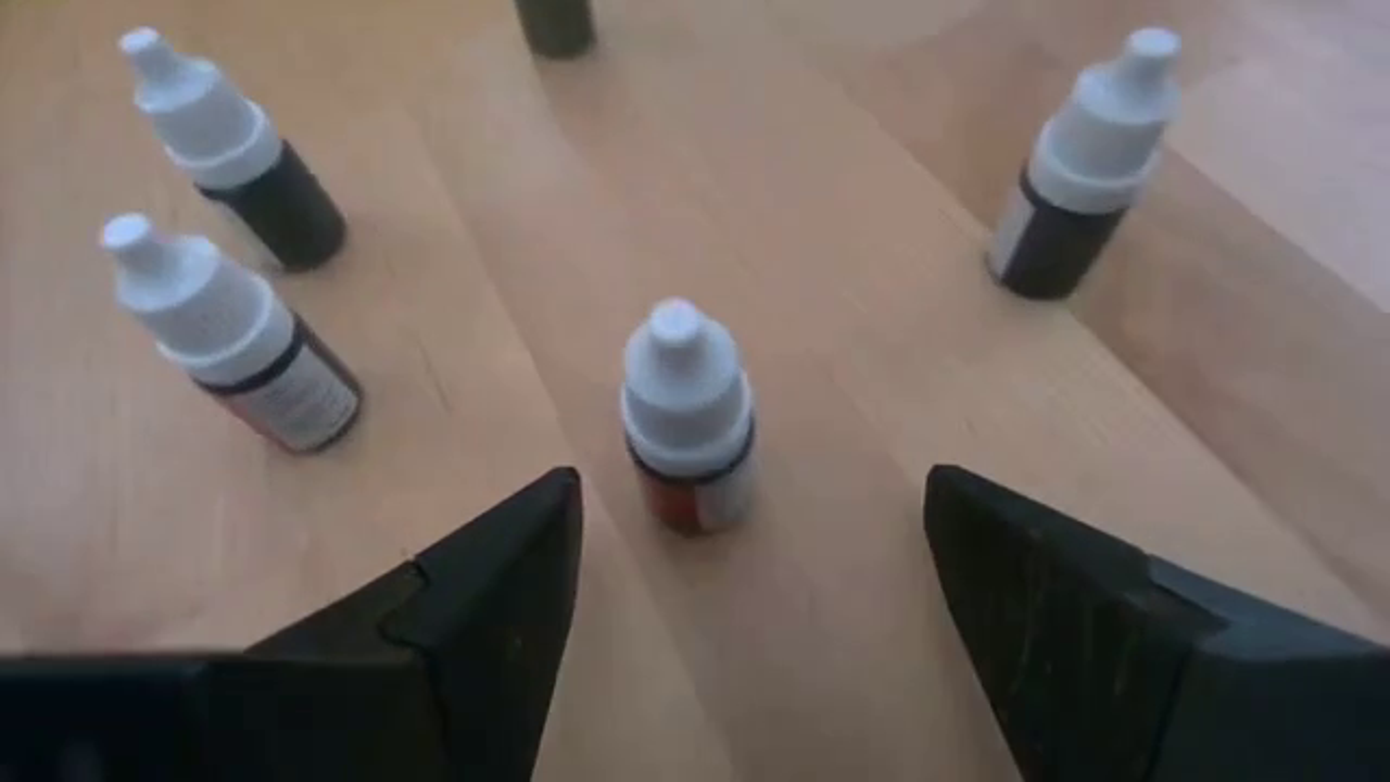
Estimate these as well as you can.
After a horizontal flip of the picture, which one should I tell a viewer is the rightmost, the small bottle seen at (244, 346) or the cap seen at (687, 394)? The small bottle.
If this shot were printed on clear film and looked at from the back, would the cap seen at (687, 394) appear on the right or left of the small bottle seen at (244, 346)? Left.
